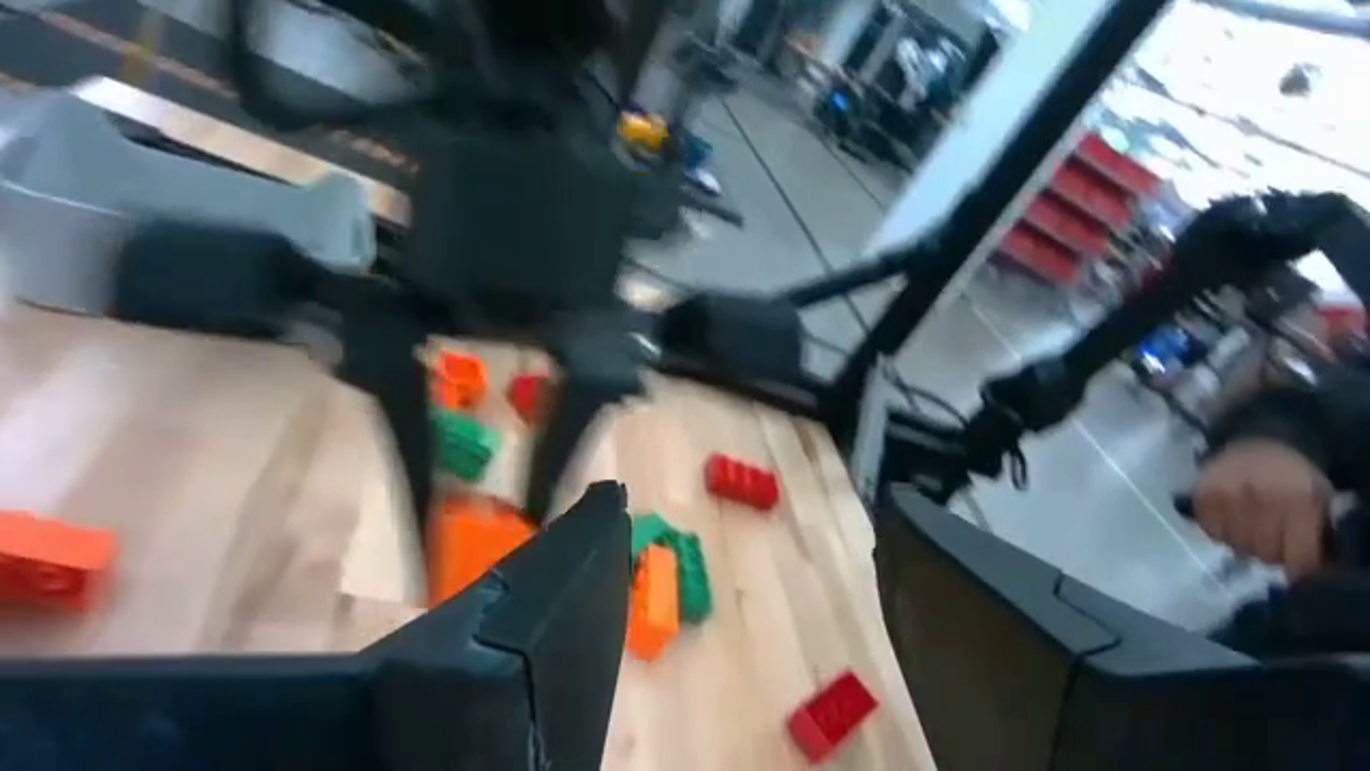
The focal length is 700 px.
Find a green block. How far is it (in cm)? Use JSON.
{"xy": [692, 575], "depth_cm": 47.5}
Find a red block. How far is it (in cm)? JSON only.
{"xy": [739, 482], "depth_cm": 59.5}
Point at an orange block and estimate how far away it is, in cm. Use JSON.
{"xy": [653, 602], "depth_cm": 42.7}
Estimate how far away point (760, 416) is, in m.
0.746
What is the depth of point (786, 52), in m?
5.236
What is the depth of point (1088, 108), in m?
0.623
